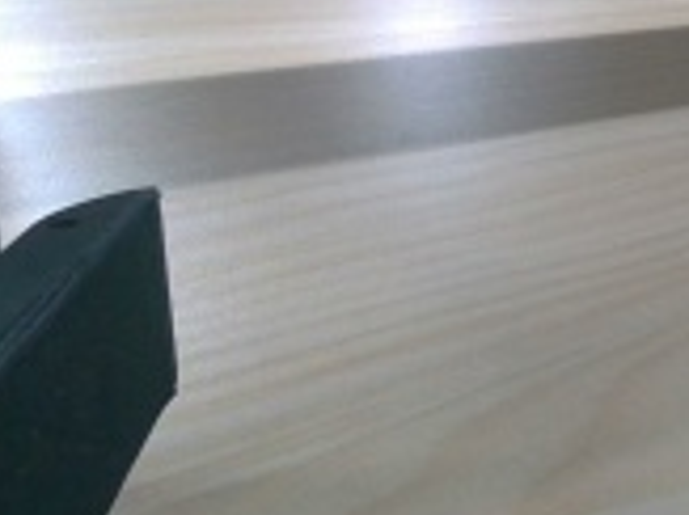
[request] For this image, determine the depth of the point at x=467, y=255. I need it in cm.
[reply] In this image, the depth of the point at x=467, y=255 is roughly 29.7 centimeters.
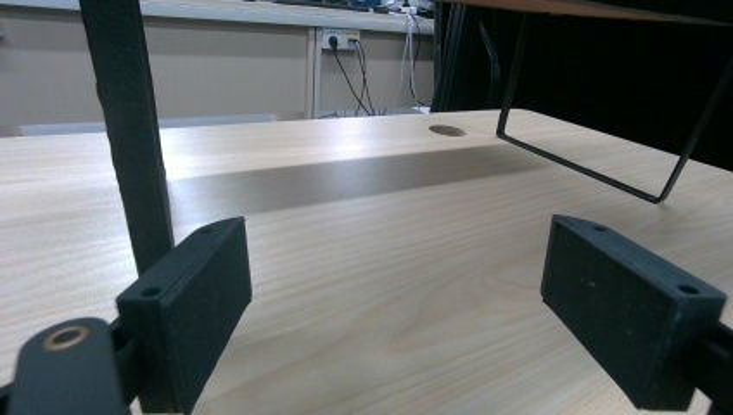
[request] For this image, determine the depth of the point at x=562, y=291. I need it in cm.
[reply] In this image, the depth of the point at x=562, y=291 is roughly 9.7 centimeters.
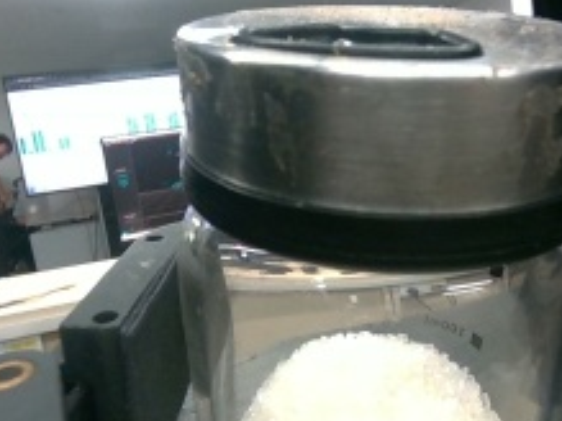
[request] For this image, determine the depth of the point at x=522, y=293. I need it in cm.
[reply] In this image, the depth of the point at x=522, y=293 is roughly 6.7 centimeters.
